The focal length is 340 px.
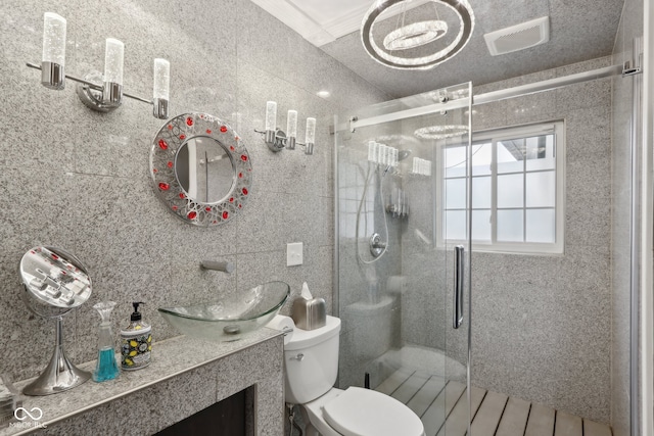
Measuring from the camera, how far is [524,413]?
2381 mm

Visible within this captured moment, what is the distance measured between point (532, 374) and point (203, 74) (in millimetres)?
2918

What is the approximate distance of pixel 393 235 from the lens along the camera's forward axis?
6.81 feet

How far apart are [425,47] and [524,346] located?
225 cm

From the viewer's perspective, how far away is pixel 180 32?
1.41 m

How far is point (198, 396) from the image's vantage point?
1080mm

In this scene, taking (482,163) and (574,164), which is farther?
(482,163)

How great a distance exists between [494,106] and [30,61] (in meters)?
2.81

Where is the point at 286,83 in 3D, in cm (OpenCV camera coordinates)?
(-23, -77, 192)

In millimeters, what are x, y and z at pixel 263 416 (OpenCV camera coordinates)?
(-246, 763, 1295)

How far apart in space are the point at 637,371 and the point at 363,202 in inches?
59.6

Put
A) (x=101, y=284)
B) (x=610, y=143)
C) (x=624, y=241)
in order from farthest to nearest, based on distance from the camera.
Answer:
(x=610, y=143) → (x=624, y=241) → (x=101, y=284)

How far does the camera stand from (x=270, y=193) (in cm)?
179

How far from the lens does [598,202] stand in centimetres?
227

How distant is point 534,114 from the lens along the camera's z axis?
2504 millimetres

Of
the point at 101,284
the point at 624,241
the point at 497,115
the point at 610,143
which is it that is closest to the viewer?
the point at 101,284

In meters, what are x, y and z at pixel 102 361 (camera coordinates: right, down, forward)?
(-0.65, 0.42, 0.98)

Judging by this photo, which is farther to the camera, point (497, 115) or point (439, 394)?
point (497, 115)

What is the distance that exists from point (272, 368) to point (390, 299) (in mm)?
997

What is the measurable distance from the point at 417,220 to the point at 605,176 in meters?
1.39

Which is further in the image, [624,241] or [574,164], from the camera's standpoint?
[574,164]

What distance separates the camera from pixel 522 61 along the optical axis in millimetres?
2352

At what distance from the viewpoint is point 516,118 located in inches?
102
